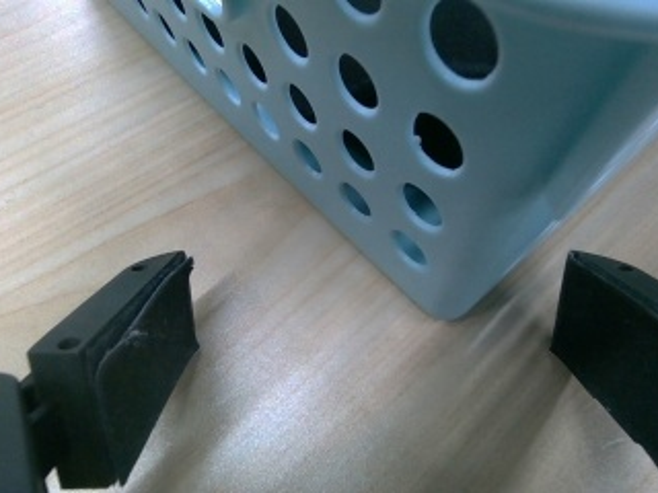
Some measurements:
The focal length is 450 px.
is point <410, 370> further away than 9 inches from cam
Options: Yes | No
No
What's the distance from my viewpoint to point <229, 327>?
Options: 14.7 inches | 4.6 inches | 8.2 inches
4.6 inches
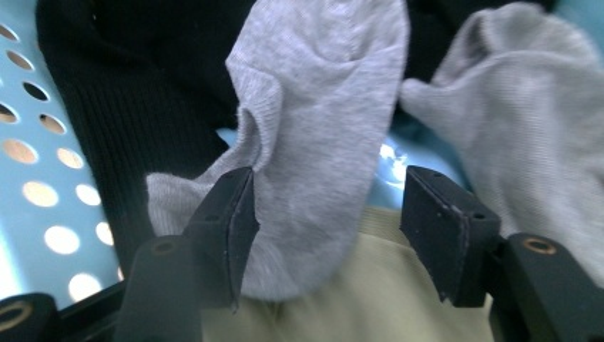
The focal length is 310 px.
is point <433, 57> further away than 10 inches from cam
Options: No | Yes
No
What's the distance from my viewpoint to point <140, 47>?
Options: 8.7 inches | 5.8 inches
5.8 inches
